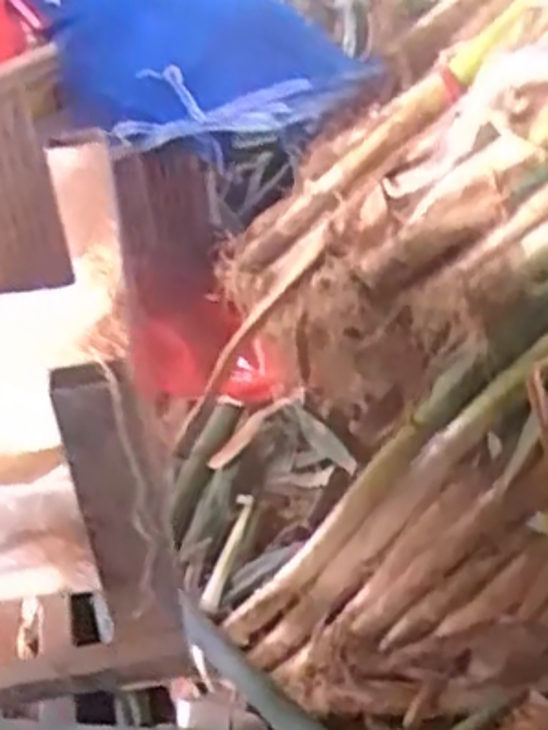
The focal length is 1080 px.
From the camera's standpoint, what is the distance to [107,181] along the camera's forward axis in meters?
0.754

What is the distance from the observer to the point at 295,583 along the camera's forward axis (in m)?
0.812

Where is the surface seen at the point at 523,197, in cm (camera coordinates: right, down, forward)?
(18.4, -12.4, 80.7)

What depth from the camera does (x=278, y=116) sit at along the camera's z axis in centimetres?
98.4

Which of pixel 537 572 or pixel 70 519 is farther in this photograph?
pixel 537 572

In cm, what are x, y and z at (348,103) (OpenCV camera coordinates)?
(6.7, -23.6, 98.4)

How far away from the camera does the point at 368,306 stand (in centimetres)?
85.7

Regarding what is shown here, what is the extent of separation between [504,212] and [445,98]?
0.174 meters

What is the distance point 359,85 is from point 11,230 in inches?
14.08

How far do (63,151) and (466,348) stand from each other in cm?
32.0

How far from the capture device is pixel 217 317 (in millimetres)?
1189

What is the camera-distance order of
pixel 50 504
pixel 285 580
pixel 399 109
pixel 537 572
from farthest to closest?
pixel 399 109
pixel 285 580
pixel 537 572
pixel 50 504

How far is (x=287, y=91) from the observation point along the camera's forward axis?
976 millimetres

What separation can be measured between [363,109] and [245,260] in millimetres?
175

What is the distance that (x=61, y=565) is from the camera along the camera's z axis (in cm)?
60.7

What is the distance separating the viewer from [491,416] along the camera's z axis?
0.776 meters

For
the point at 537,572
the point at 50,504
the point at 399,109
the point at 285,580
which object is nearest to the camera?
the point at 50,504

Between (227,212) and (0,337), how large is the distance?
25.83 inches

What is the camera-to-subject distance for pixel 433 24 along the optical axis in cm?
106.8

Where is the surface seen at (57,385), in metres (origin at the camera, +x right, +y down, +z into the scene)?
(-0.101, 0.010, 0.502)

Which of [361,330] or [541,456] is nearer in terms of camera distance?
[541,456]

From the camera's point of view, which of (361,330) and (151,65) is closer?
(361,330)

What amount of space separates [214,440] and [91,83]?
357 millimetres
